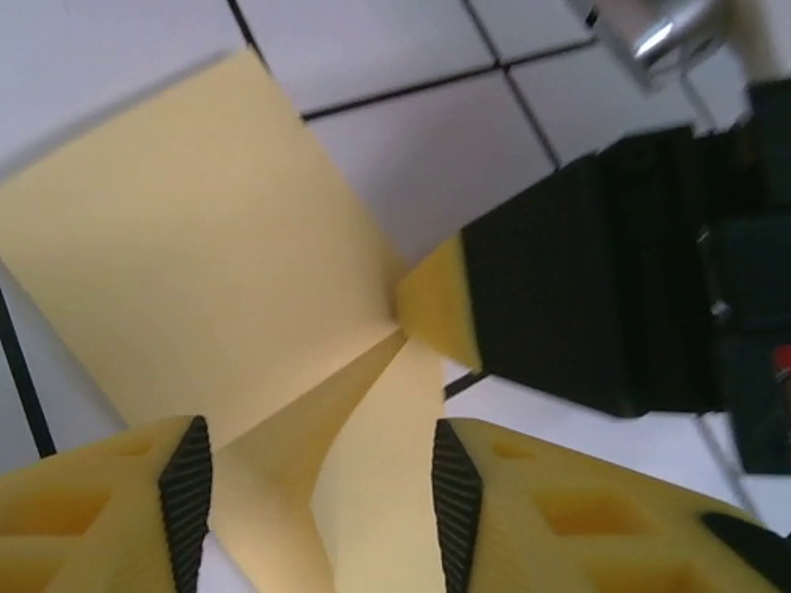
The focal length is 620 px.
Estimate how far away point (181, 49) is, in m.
0.20
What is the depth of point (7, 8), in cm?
18.9
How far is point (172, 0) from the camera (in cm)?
21.0
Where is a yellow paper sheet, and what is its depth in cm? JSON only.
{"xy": [192, 243], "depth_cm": 18.2}
